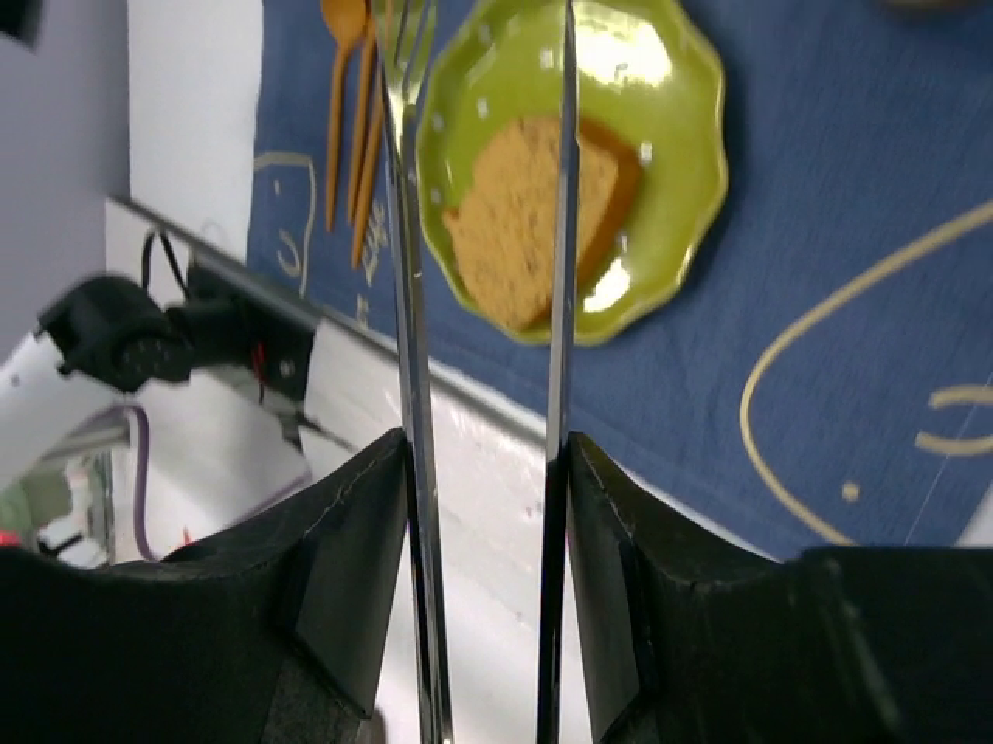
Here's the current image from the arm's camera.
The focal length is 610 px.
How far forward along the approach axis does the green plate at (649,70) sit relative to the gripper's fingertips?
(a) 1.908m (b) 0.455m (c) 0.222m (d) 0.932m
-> c
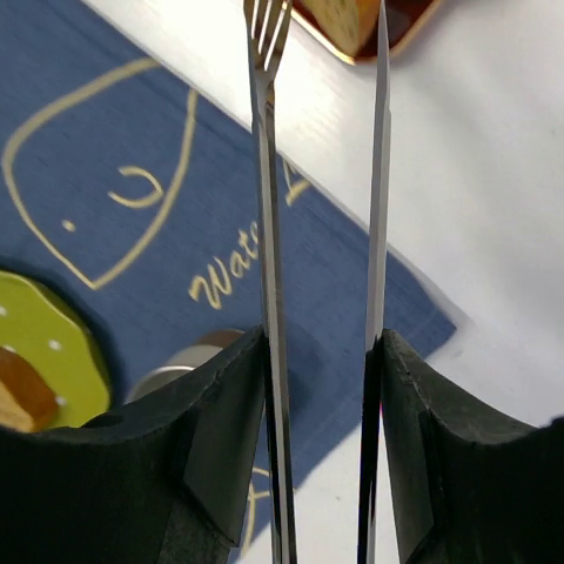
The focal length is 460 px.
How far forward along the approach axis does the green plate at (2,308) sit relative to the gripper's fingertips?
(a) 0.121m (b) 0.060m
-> a
